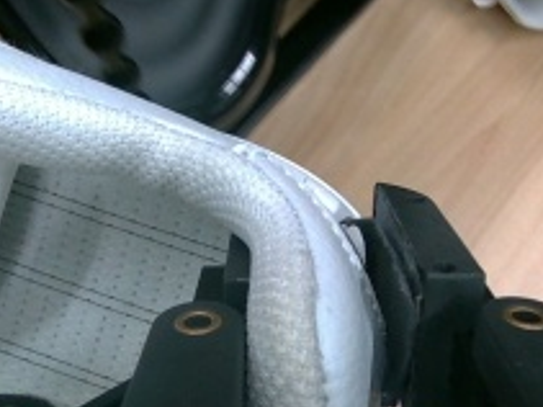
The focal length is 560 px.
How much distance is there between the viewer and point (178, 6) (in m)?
0.294

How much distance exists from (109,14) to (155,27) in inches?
0.89

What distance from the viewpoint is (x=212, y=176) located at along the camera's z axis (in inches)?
3.81

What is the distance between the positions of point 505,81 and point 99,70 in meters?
0.284

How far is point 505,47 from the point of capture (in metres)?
0.412

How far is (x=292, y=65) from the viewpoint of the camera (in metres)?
0.396

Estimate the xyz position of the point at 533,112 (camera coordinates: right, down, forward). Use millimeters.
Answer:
(188, -65, 397)

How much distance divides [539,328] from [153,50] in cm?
25.2

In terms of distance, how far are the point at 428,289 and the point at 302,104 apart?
32.7 centimetres

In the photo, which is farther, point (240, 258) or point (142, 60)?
point (142, 60)

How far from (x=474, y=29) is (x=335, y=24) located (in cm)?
10.5

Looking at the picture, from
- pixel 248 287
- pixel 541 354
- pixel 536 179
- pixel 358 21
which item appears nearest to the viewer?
pixel 541 354

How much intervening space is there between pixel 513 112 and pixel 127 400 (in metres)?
0.395

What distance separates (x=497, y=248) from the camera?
1.206 ft

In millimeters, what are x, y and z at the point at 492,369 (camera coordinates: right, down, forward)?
(28, 21, 68)

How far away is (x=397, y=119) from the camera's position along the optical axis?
0.394 meters

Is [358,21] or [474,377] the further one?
[358,21]

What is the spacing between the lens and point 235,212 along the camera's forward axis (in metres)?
0.095

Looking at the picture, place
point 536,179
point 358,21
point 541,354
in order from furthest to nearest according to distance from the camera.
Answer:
point 358,21 > point 536,179 > point 541,354

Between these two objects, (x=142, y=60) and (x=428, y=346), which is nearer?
(x=428, y=346)

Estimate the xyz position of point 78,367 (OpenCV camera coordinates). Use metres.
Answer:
(-0.055, 0.047, 0.158)

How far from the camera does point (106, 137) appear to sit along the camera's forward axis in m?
0.097

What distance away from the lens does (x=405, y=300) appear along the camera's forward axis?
0.086 metres
